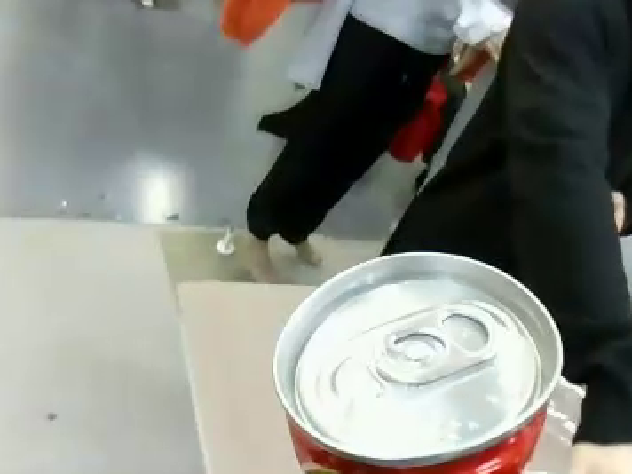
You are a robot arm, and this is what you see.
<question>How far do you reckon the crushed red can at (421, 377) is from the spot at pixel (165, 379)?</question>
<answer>1591 millimetres</answer>
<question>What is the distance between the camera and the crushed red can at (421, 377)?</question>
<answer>112 millimetres</answer>
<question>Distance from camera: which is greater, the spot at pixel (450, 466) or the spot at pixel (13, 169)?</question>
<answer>The spot at pixel (13, 169)</answer>
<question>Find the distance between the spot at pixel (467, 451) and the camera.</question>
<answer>98 millimetres</answer>
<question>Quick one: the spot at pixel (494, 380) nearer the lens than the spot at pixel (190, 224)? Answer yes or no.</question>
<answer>Yes</answer>
